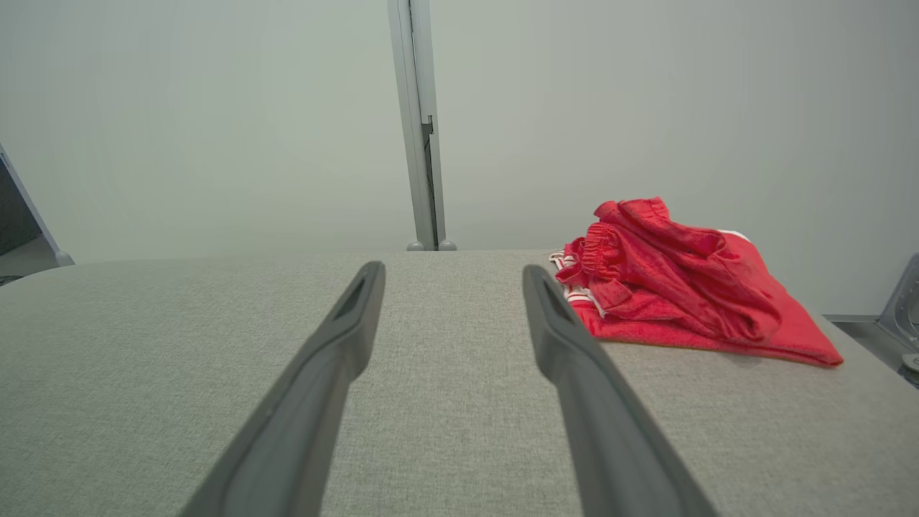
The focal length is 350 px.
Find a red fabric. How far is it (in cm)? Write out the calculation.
Position in the image: (684, 288)
Endpoints: (695, 348), (710, 229)
Span in pixels = √((710 − 695)² + (348 − 229)²) = 120 px
True span ≈ 9.3 cm
Depth = focal length × true span / span in pixels = 350 × 9.3 / 120 = 27.1 cm
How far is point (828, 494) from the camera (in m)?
0.17
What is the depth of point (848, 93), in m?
0.56
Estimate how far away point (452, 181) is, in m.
0.71
